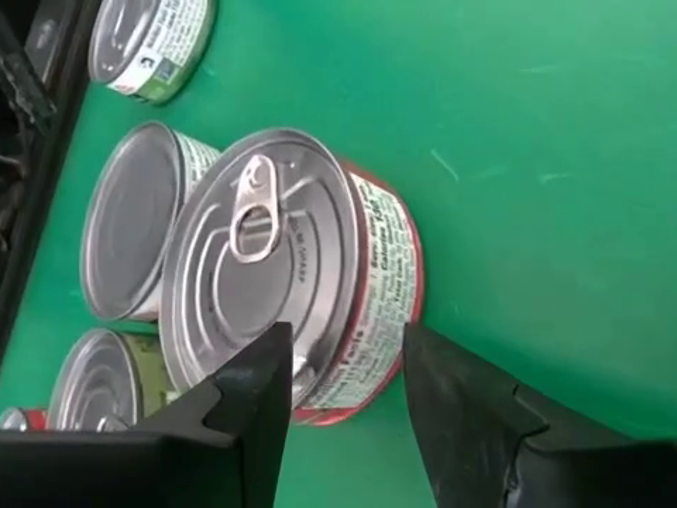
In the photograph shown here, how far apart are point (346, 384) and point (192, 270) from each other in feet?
0.217

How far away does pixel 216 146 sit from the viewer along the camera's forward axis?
0.211 meters

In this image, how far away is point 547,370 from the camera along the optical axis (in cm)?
10.1

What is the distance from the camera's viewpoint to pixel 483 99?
125 mm

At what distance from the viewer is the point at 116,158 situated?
20.4cm

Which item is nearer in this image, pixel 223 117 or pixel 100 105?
pixel 223 117

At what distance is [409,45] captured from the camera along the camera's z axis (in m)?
0.146

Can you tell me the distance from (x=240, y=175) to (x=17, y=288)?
341mm

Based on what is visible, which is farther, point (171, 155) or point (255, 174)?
point (171, 155)

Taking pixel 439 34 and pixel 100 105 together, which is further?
pixel 100 105

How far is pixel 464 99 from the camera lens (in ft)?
0.423

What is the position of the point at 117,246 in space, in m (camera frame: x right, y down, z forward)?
(-0.094, -0.003, 0.188)

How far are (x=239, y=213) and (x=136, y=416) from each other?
8.1 cm

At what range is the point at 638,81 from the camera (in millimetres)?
102

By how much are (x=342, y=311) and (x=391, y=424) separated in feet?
0.135

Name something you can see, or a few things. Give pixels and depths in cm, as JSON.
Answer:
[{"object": "red-labelled tin", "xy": [277, 254], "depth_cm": 12.0}]

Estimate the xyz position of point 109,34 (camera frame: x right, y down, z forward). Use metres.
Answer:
(-0.130, -0.124, 0.250)

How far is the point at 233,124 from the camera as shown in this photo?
0.670 ft
